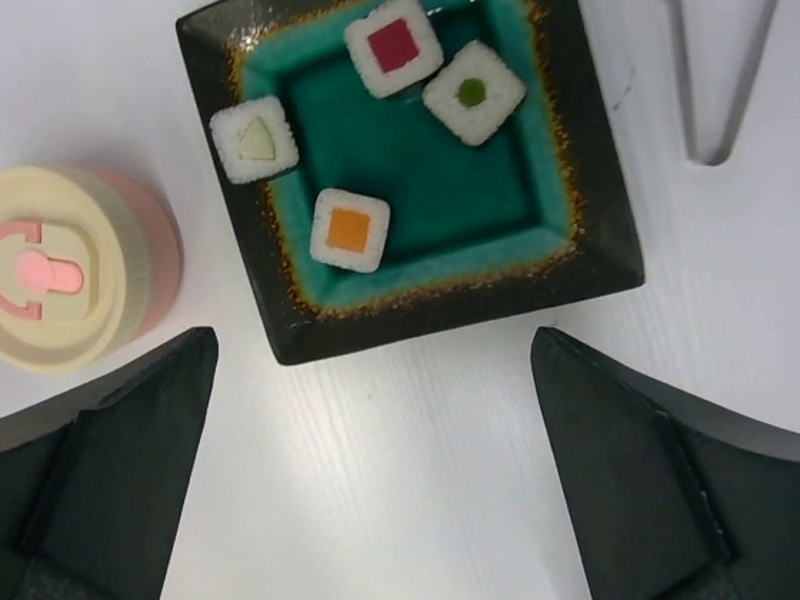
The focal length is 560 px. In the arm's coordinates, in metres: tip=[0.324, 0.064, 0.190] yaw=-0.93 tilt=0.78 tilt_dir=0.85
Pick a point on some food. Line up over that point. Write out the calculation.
Food: at (476, 92)
Spot straight below the gripper: (437, 271)
Offset right in the picture ≈ 0.022 m
Offset up in the picture ≈ 0.091 m
Picture right, in the arm's axes = (cos(yaw), sin(yaw)) = (cos(-0.93), sin(-0.93)) = (0.598, -0.802)
Picture up, in the arm's axes = (-sin(yaw), cos(yaw)) = (0.802, 0.598)
Move = offset right × picture right + offset up × picture up = 0.022 × (0.598, -0.802) + 0.091 × (0.802, 0.598) = (0.086, 0.037) m
Goal = tip + move = (0.324, 0.064) + (0.086, 0.037) = (0.410, 0.101) m
Length of the move = √(0.086² + 0.037²) = 0.094 m
Already lined up (within 0.02 m)? 0.094 ≥ 0.02, so no
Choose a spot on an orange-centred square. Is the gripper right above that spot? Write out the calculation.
Orange-centred square: at (349, 227)
Spot straight below the gripper: (437, 271)
Offset right in the picture ≈ -0.044 m
Offset up in the picture ≈ 0.024 m
Picture right, in the arm's axes = (cos(yaw), sin(yaw)) = (cos(-0.93), sin(-0.93)) = (0.598, -0.802)
Picture up, in the arm's axes = (-sin(yaw), cos(yaw)) = (0.802, 0.598)
Move = offset right × picture right + offset up × picture up = -0.044 × (0.598, -0.802) + 0.024 × (0.802, 0.598) = (-0.007, 0.050) m
Goal = tip + move = (0.324, 0.064) + (-0.007, 0.050) = (0.317, 0.114) m
Length of the move = √((-0.007)² + 0.050²) = 0.050 m
Lined up (within 0.02 m)? 0.050 ≥ 0.02, so no
